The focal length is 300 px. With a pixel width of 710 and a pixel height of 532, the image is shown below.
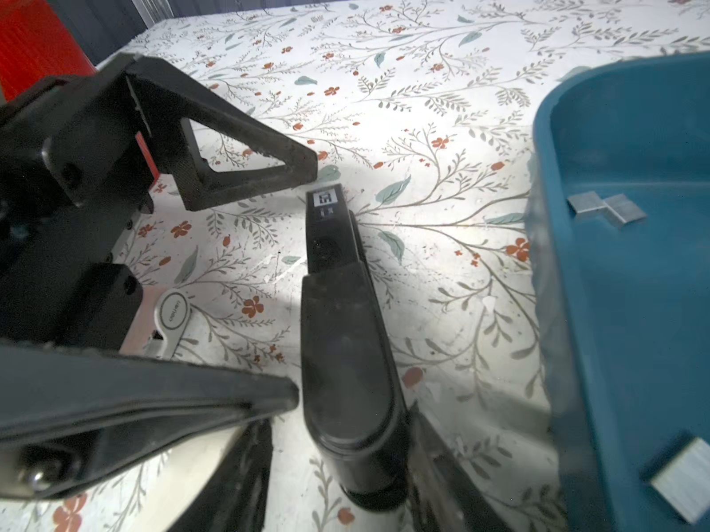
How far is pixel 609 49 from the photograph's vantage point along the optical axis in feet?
0.87

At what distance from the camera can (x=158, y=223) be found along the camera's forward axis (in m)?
0.24

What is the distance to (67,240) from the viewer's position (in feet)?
0.32

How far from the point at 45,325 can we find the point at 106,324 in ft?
0.06

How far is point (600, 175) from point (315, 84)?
10.84 inches

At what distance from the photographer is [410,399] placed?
0.469ft

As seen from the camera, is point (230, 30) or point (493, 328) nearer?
point (493, 328)

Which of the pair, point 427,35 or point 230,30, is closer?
point 427,35

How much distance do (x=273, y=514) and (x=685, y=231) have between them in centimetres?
23.6

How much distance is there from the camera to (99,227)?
0.368 feet

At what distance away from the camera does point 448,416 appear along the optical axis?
13.7 cm

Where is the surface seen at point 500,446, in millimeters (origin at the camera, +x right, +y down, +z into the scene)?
(60, 70, 128)

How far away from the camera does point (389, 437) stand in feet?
0.25

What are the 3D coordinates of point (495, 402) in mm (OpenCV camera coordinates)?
(62, 57, 137)

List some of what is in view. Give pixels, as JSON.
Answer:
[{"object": "stapler", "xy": [344, 346]}, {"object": "blue tray", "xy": [547, 276]}]

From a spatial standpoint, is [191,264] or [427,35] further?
[427,35]

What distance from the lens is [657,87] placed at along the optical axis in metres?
0.14

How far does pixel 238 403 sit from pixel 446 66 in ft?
1.09
